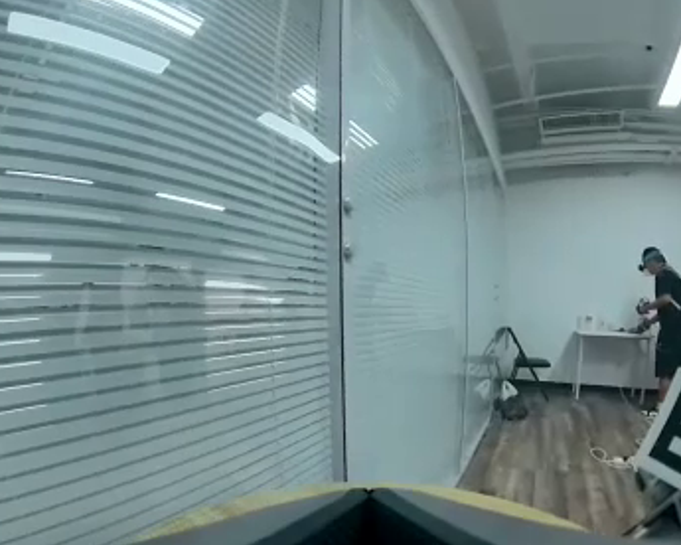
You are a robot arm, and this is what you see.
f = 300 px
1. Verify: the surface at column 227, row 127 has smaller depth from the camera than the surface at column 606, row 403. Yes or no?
Yes
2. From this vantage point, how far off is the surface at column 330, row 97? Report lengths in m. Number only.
0.66
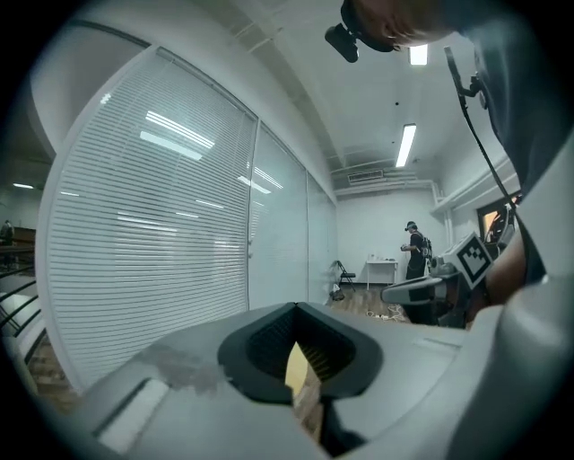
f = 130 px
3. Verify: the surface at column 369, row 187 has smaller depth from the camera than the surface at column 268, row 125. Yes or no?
No
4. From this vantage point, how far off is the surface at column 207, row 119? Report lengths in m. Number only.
0.67
